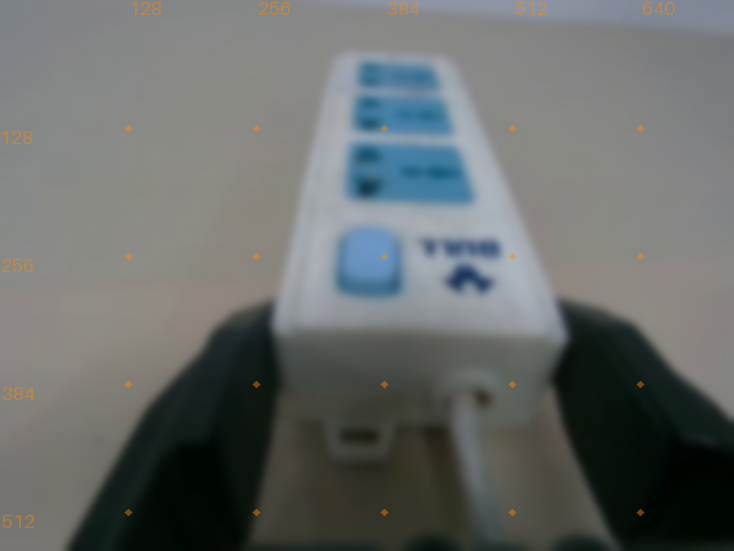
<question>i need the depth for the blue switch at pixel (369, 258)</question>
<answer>8.9 cm</answer>
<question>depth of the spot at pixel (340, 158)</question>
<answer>12.7 cm</answer>
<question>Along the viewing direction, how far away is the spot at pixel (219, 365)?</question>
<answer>6.9 cm</answer>
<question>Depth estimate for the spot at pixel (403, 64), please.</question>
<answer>18.7 cm</answer>
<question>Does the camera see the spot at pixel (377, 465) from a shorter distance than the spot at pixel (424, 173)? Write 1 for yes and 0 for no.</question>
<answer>1</answer>
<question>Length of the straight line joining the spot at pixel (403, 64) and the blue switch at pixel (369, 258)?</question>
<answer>13.0 cm</answer>
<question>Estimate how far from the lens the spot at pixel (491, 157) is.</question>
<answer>12.9 cm</answer>
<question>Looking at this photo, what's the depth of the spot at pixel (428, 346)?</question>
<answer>8.2 cm</answer>
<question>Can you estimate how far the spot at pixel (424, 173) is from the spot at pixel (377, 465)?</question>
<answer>7.4 cm</answer>
